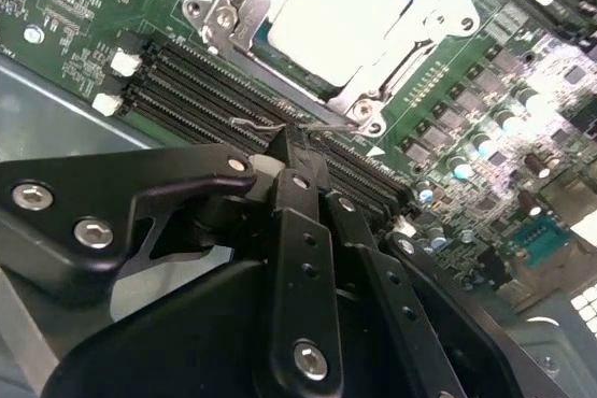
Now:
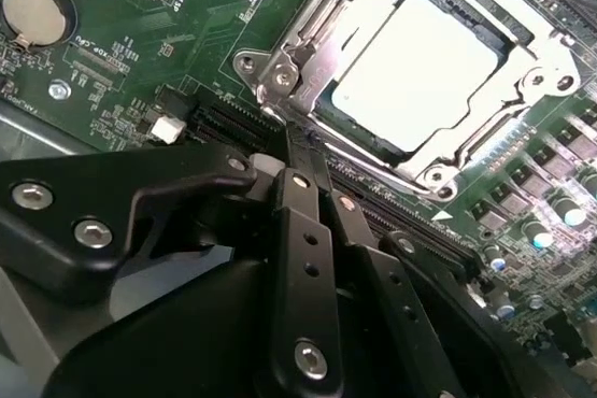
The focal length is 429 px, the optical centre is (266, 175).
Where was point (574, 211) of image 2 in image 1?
[487, 142]
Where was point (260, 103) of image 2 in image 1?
[206, 44]
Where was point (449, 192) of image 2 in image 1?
[378, 127]
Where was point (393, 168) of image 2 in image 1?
[325, 103]
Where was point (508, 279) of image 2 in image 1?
[440, 214]
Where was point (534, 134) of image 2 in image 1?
[446, 72]
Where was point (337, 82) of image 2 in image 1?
[271, 23]
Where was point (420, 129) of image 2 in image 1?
[345, 65]
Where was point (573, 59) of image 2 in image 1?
[472, 2]
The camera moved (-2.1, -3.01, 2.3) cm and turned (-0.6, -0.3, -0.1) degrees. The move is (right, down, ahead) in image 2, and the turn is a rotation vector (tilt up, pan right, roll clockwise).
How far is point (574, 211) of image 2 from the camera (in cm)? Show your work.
Same point in image 1: (487, 142)
Lens distortion: small
With the camera's turn undone = (487, 142) rotated by (0.6, 0.3, 0.1) degrees = (490, 138)
Disparity in x = 490 − 574 = -84 px
Pixels from centre = 490 − 266 = 224 px
Depth = (focal length × move right − pixels from centre × move ahead) / disparity = (429 × (-2.1) − 224 × 2.3) / (-84) = (-900.9 − 515.2) / (-84) = -1416.1 / (-84) = 16.9 cm
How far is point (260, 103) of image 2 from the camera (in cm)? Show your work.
Same point in image 1: (206, 44)
Lens distortion: small
With the camera's turn undone = (206, 44) rotated by (0.6, 0.3, 0.1) degrees = (208, 39)
Disparity in y = 39 − 103 = -64 px
Pixels from centre = 39 − 175 = -136 px
Depth = (focal length × move down − pixels from centre × move ahead) / disparity = (429 × (-3.01) − (-136) × 2.3) / (-64) = (-1291.29 − (-312.8)) / (-64) = -978.49 / (-64) = 15.3 cm
